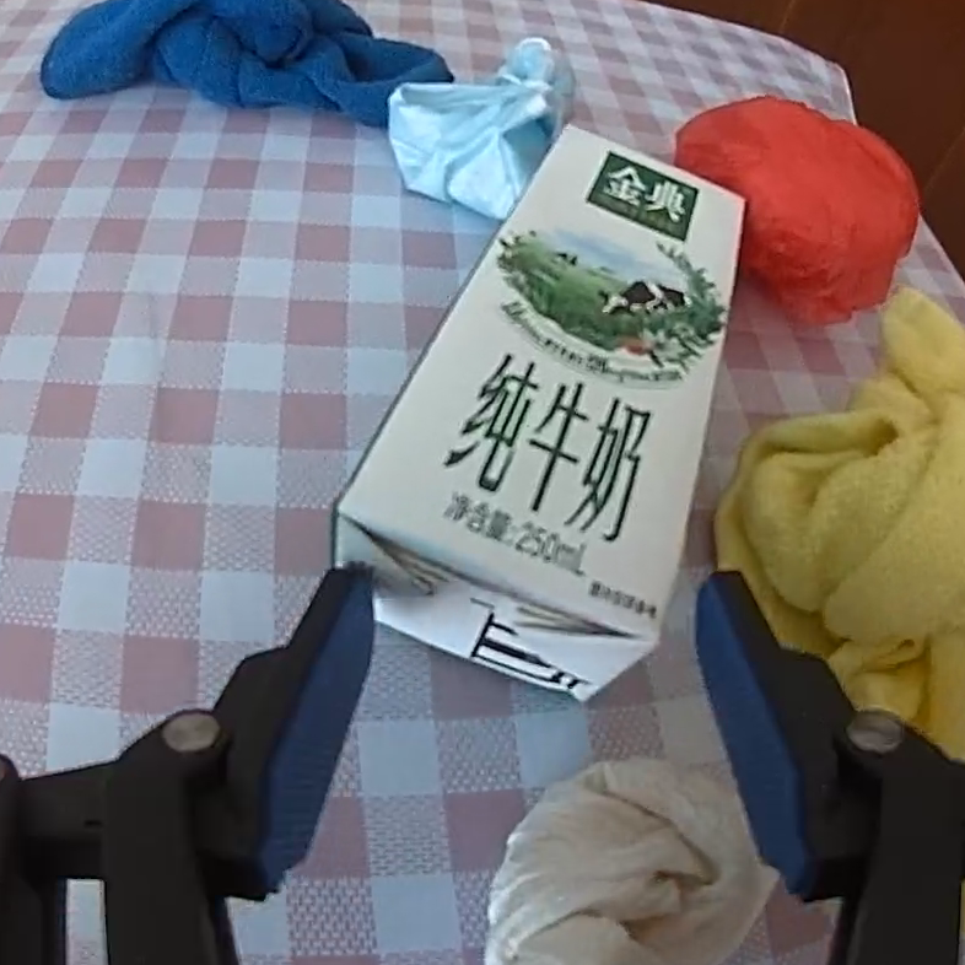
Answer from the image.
(1) If the crumpled cream paper wad located at x=621, y=896 stays put, which way does the yellow cloth located at x=891, y=506 go to reach it, right or left?
Solution: Left
(2) In comparison to the crumpled cream paper wad located at x=621, y=896, how is the milk carton located at x=561, y=405 placed relative to the camera: farther or closer?
Solution: Farther
(3) Moving the milk carton located at x=561, y=405 toward the yellow cloth located at x=891, y=506: is that a move to the left or to the right in this view?
Solution: Right
(4) Does the milk carton located at x=561, y=405 have a width above 10 cm?
Solution: No
(5) For moving the crumpled cream paper wad located at x=621, y=896 to the milk carton located at x=561, y=405, state the direction in the image: up or down.
Solution: Up
(6) Moving the crumpled cream paper wad located at x=621, y=896 toward the yellow cloth located at x=891, y=506: up or down, as seen in the picture?
Solution: Up
